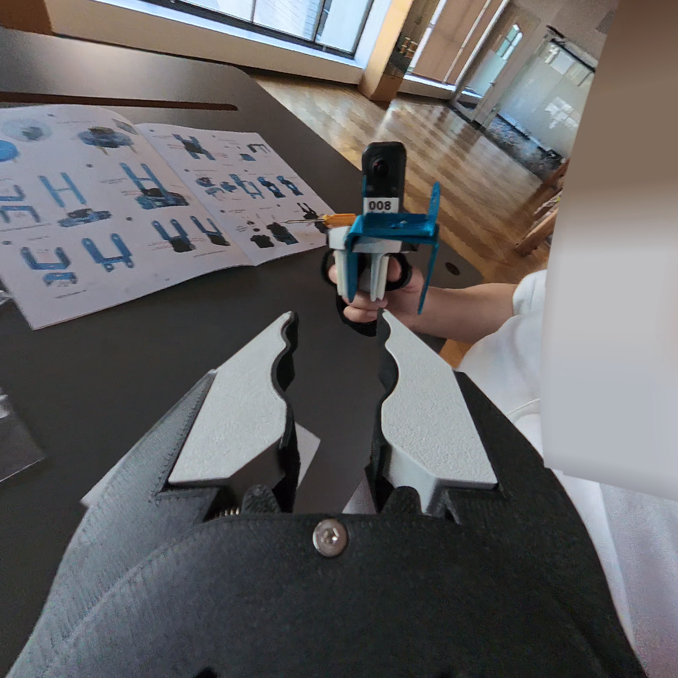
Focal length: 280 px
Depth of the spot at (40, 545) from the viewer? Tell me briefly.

The depth is 6.5in.

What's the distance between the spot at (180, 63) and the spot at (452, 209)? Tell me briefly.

153.7in

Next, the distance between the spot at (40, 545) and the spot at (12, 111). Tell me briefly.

I'd say 17.4in.

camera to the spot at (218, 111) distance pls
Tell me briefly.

Around 20.6in.

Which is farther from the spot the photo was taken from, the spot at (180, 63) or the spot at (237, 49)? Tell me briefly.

The spot at (237, 49), it's more distant.

